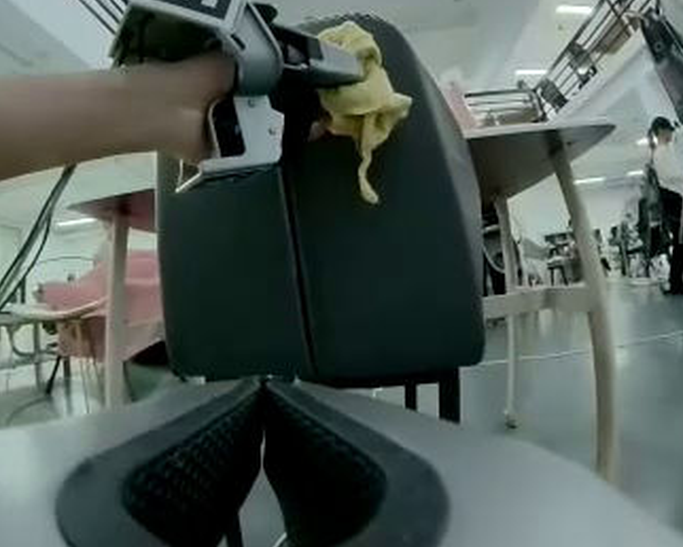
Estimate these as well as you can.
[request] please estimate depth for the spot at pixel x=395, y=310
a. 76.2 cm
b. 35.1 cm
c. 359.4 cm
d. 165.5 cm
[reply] b
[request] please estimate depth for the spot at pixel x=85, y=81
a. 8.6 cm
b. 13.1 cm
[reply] b
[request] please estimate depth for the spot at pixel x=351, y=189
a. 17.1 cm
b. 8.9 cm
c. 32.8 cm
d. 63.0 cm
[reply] c
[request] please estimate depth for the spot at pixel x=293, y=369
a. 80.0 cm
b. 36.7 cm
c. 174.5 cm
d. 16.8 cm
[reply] b
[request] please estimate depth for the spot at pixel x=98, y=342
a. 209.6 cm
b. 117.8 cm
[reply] b
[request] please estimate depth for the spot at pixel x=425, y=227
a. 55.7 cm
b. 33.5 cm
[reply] b
